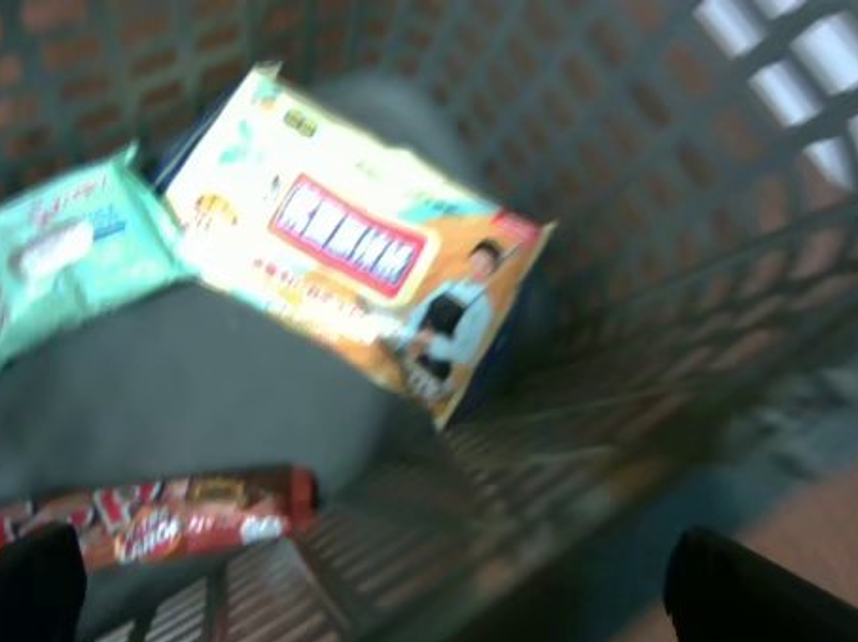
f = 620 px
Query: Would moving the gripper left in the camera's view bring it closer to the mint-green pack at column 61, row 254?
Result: yes
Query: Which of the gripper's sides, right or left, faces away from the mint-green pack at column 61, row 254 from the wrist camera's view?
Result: right
